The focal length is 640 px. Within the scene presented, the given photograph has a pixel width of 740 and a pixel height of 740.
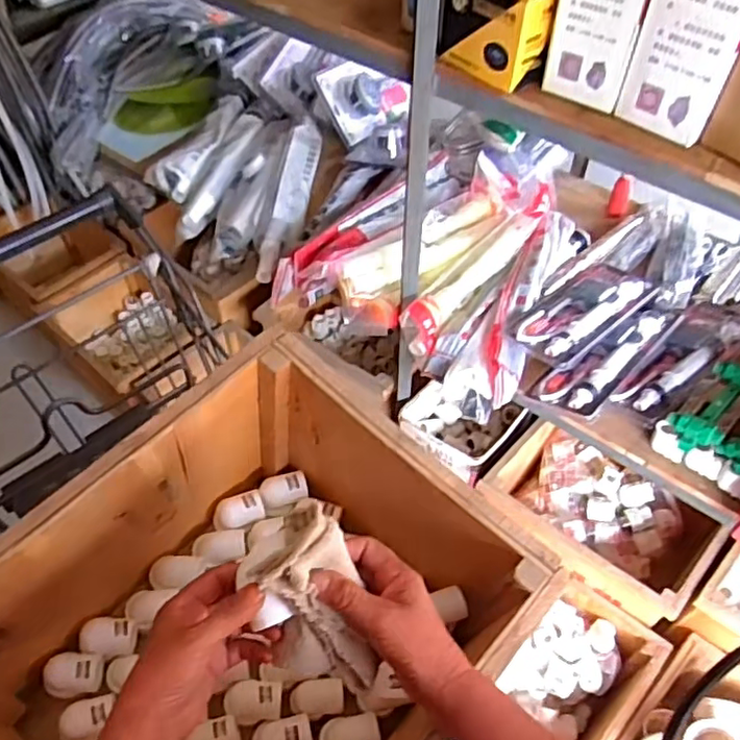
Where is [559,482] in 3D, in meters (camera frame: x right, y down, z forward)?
(0.435, 0.272, 1.460)

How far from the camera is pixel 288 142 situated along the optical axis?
1469mm

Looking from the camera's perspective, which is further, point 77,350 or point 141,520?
point 77,350

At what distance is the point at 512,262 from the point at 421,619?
0.945 m

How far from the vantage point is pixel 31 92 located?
150.4 centimetres

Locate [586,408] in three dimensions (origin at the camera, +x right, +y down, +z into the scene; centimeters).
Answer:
(37.1, 7.8, 111.2)

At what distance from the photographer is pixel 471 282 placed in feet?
4.003

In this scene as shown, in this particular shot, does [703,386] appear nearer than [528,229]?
Yes

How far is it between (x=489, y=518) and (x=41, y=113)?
1.454 m

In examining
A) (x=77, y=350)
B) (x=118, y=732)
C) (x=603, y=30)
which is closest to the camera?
(x=118, y=732)

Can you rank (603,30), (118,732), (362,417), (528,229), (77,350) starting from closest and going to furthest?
1. (118,732)
2. (362,417)
3. (603,30)
4. (528,229)
5. (77,350)

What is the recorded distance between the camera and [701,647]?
1209mm

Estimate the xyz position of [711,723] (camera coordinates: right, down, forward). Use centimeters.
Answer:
(63.5, 66.3, 110.0)

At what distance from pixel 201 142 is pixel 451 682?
137.9cm

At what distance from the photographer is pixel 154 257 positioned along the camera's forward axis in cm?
89.6

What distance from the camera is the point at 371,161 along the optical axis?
1.493m

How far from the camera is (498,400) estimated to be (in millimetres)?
1150

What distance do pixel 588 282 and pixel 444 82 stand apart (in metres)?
0.504

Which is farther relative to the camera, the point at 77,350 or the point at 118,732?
the point at 77,350

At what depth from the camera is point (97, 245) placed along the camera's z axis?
2114mm

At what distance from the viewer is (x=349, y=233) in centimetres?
125.9

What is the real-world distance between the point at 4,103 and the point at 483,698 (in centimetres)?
164.5

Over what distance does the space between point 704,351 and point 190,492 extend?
3.068ft
